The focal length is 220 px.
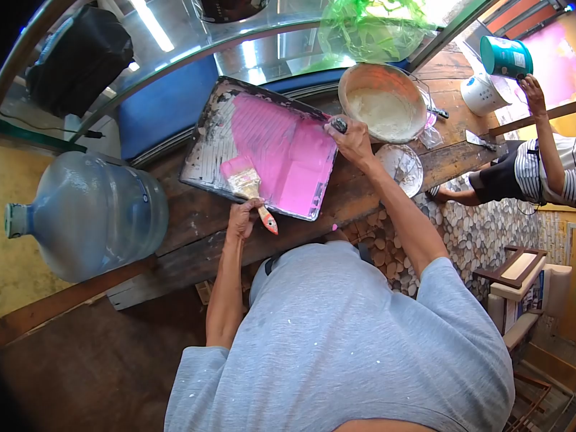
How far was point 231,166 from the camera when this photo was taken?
50.4cm

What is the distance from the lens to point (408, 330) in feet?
0.797

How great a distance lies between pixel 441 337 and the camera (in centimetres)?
19.0

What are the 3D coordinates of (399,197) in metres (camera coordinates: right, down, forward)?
(0.197, -0.034, 0.357)

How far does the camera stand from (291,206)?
58.6 cm

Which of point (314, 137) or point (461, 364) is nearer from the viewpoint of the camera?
point (461, 364)

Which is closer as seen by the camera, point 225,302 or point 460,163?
point 225,302

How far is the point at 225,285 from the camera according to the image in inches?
16.18

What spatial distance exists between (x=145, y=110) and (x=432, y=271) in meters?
0.829

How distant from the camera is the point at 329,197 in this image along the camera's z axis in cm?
62.9

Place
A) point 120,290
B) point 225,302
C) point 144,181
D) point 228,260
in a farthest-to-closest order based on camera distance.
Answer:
1. point 120,290
2. point 144,181
3. point 228,260
4. point 225,302

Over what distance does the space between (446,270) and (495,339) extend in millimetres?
144

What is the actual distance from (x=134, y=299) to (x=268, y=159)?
676 mm

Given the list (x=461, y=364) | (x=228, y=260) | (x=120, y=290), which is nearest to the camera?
(x=461, y=364)

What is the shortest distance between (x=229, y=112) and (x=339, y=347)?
1.775 ft

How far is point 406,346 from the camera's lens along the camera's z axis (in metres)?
0.190

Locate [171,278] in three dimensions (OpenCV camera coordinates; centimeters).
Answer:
(-36.3, 19.0, 59.9)

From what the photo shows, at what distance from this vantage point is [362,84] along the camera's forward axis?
53.9 centimetres

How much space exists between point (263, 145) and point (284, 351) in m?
0.467

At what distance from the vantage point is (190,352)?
27.2 cm

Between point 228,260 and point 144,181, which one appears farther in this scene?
point 144,181

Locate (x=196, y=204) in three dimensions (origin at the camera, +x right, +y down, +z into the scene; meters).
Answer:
(-0.266, -0.034, 0.609)

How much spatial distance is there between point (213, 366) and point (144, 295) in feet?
1.868
